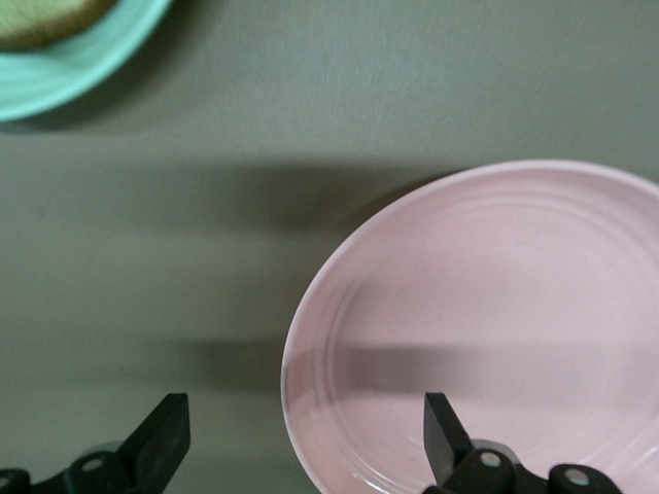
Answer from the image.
how far do I still have to push forward to be even with the pink plate located at (499, 290)
Measure in mm. No need to be exact.
19
In its own camera frame, must the tool tip rise or drop to point straight at the sky blue plate located at (39, 79)?
up
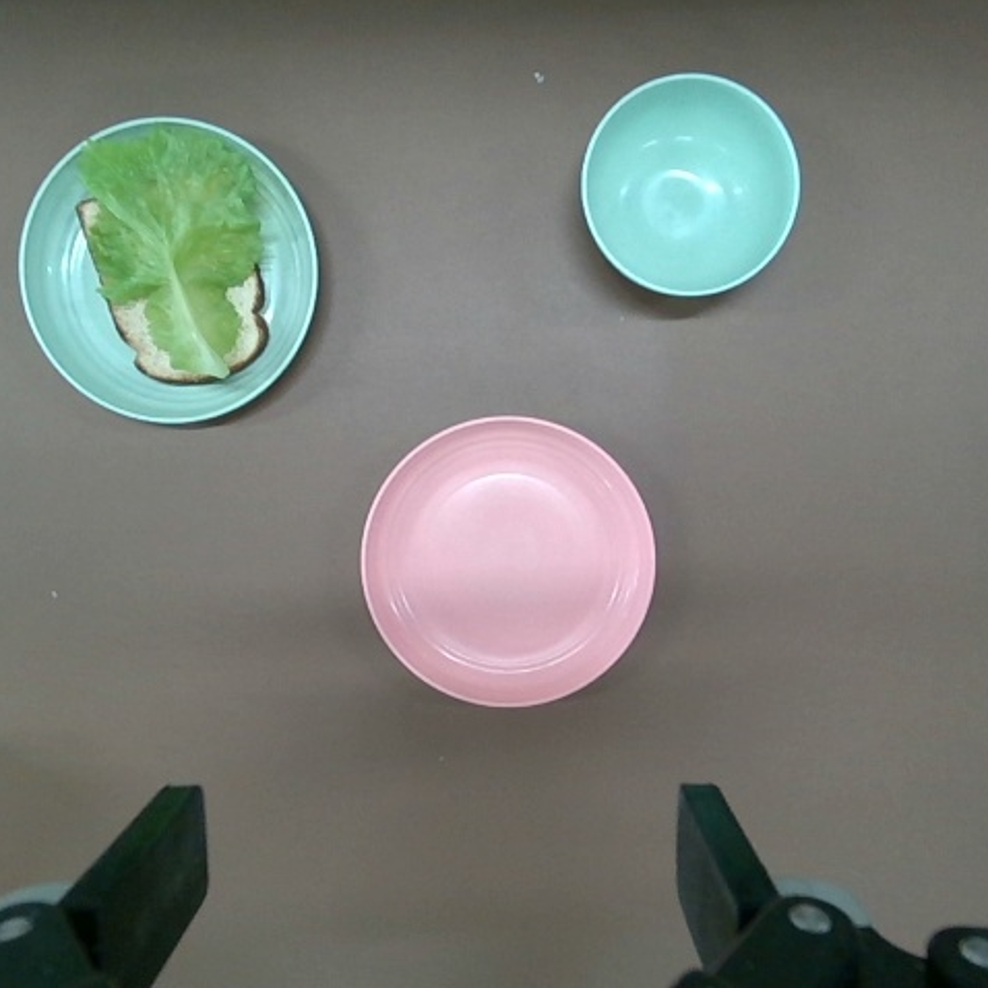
how far do I still have to push forward to be even with the pink plate located at (509, 534)
Measure in mm. No need to be exact.
397
